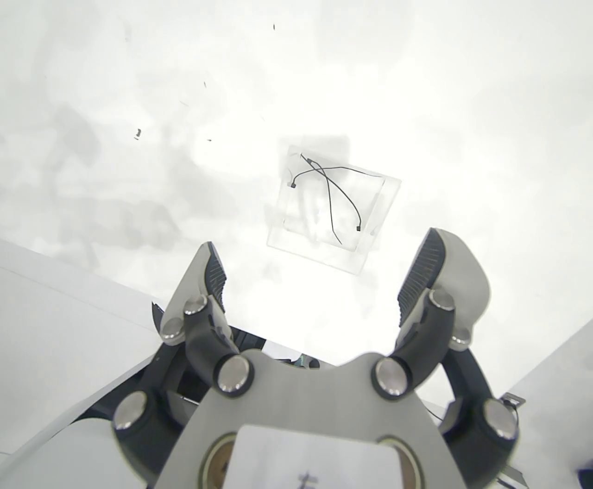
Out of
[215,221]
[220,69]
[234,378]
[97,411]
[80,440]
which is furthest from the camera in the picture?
[97,411]

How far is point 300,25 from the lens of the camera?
166mm

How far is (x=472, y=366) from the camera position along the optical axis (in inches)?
2.80

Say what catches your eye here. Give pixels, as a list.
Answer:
- clear tray [306,217]

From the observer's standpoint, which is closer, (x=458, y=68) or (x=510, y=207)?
(x=458, y=68)

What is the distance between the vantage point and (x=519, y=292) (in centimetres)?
22.1

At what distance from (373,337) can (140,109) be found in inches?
14.39

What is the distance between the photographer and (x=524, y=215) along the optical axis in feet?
0.64

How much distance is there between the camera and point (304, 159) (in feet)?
0.66

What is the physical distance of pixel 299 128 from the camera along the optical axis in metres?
0.19

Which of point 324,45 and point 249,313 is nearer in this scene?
point 324,45

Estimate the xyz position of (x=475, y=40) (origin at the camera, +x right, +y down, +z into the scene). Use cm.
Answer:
(12.1, -14.1, 15.5)

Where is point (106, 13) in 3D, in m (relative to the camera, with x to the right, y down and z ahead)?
(-0.183, -0.190, 0.179)

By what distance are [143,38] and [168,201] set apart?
0.489ft

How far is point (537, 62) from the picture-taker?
0.506 ft

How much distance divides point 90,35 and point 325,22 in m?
0.22

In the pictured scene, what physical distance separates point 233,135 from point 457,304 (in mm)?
218

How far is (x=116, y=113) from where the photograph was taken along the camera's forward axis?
209mm
